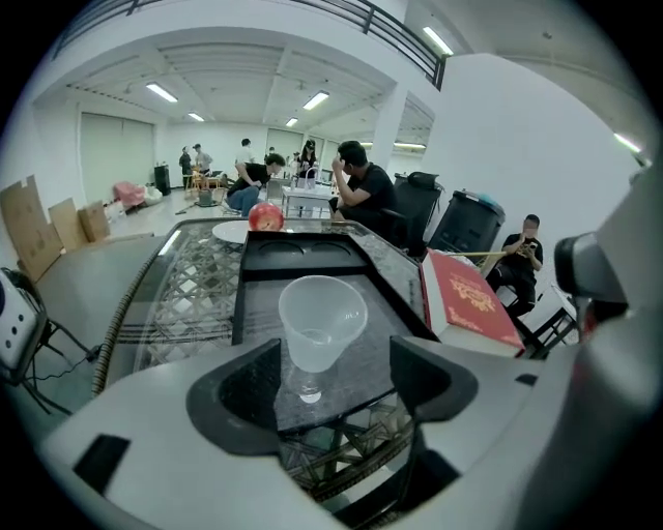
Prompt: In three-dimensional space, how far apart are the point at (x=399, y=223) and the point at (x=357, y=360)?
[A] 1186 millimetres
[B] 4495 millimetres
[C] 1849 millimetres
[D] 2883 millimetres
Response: [A]

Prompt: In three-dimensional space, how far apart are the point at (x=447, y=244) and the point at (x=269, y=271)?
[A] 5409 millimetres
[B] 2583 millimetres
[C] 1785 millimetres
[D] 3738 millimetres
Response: [C]

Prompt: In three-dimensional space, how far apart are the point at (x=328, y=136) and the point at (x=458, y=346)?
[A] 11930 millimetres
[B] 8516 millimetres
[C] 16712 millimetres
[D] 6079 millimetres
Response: [D]

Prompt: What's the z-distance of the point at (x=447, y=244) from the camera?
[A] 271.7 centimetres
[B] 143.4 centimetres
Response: [B]

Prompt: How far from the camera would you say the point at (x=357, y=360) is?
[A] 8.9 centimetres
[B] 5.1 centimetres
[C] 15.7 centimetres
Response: [C]

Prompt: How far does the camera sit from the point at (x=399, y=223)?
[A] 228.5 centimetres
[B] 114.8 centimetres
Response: [B]

